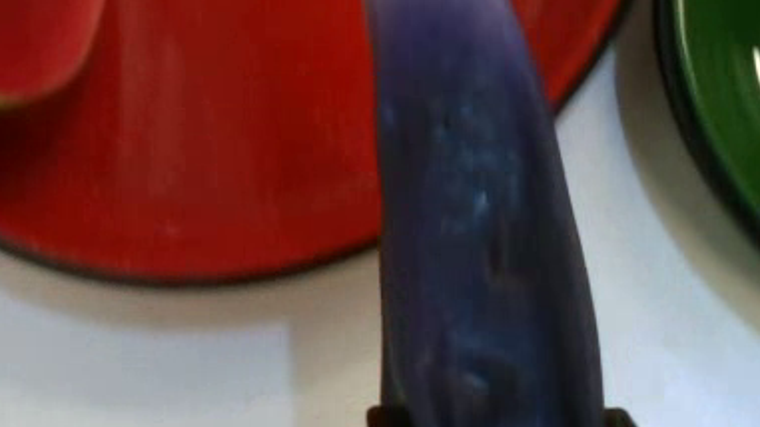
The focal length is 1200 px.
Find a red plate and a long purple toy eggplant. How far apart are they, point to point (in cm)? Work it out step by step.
Red plate: at (208, 152), depth: about 35.7 cm
Long purple toy eggplant: at (487, 298), depth: about 16.3 cm
Difference across the image: about 6.3 cm
Depth difference = 35.7 - 16.3 = 19.4 cm
Total distance = sqrt(difference across the image^2 + depth difference^2) = sqrt(6.3^2 + 19.4^2) = 20.4 cm
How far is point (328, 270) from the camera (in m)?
0.346
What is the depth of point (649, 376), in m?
0.325
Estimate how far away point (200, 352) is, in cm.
34.6
